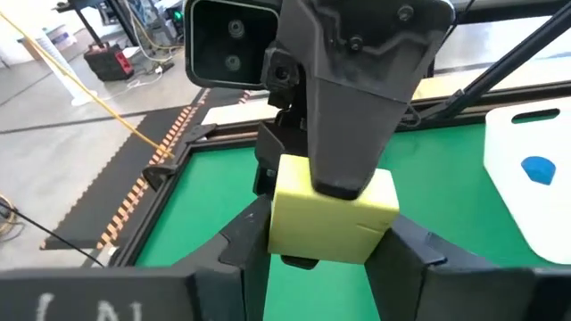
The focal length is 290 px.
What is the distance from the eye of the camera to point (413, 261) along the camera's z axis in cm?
6.5

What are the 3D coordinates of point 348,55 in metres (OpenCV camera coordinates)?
(0.018, -0.032, 0.085)

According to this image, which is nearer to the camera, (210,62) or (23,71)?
(210,62)

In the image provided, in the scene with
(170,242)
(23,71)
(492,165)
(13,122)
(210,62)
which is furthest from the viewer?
(23,71)

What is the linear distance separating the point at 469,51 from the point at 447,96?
2.248m

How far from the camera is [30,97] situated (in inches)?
153.94

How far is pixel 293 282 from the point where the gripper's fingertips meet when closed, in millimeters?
291

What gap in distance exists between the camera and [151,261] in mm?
446

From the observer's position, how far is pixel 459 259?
0.061m

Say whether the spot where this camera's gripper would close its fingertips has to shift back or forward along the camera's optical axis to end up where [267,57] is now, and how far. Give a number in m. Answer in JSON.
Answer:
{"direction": "forward", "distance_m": 0.031}

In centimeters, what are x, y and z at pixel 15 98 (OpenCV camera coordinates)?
(-381.5, -90.6, 400.7)

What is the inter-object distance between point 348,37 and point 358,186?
0.049 meters

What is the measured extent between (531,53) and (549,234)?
11.04 inches

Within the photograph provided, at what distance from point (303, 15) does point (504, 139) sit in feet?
1.220

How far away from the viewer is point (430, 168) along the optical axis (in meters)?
0.450

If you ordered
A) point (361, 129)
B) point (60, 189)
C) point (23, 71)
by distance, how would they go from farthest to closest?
point (23, 71) → point (60, 189) → point (361, 129)

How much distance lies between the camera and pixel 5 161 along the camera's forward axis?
9.027ft

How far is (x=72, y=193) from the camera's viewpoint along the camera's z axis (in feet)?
6.949

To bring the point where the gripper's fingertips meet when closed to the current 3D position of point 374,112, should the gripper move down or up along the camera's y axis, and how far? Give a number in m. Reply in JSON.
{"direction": "up", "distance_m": 0.032}

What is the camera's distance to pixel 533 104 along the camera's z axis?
15.31 inches

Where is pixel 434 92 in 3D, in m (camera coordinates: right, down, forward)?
(0.297, -0.144, 0.584)

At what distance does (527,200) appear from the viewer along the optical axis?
31.4 centimetres

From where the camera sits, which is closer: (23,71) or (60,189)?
(60,189)

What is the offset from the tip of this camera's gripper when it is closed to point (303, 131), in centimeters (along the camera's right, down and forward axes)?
(-0.3, -3.4, 2.9)

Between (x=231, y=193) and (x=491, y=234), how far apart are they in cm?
38.9

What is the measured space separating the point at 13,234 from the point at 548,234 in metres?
2.720

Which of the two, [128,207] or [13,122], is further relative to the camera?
[13,122]
